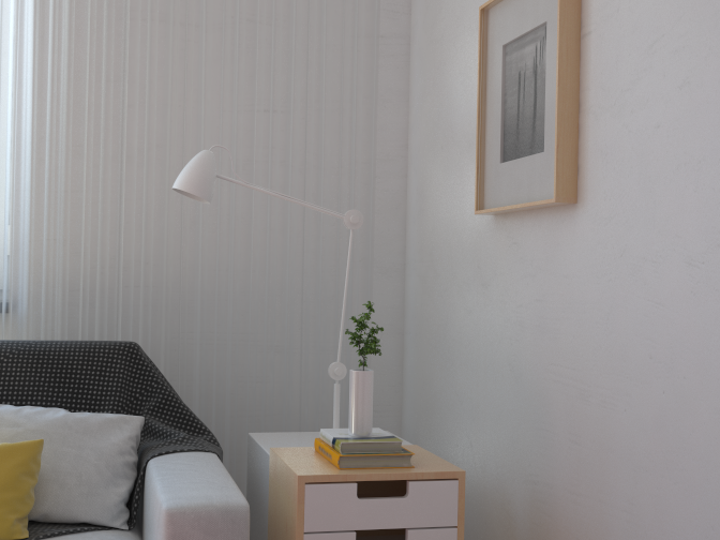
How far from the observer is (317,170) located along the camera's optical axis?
2.90 metres

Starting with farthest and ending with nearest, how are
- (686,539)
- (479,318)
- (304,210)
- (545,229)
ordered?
(304,210) → (479,318) → (545,229) → (686,539)

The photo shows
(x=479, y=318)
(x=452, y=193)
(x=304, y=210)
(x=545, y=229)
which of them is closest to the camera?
(x=545, y=229)

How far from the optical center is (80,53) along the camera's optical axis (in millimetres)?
2710

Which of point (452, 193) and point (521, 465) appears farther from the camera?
point (452, 193)

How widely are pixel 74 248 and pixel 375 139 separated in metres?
0.98

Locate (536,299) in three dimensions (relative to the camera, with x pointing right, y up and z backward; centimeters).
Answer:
(40, -7, -217)

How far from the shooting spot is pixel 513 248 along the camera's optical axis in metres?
2.29

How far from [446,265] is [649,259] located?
1018 mm

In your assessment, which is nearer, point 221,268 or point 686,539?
point 686,539

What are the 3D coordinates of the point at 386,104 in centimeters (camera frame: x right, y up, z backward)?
(8, 53, -305)

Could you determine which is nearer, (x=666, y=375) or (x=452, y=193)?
(x=666, y=375)

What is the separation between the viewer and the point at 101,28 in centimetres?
273

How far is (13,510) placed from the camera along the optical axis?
6.44ft

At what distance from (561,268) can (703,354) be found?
1.68ft

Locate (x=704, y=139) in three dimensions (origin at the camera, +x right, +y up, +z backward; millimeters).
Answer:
(570, 216, -1597)

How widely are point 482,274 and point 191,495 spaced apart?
101 cm

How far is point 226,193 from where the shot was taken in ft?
9.28

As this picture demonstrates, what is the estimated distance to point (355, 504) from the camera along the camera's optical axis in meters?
1.88

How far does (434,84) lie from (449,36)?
0.16m

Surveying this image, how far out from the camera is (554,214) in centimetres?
210

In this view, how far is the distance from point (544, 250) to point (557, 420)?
0.38 m

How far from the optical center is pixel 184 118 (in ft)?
9.17
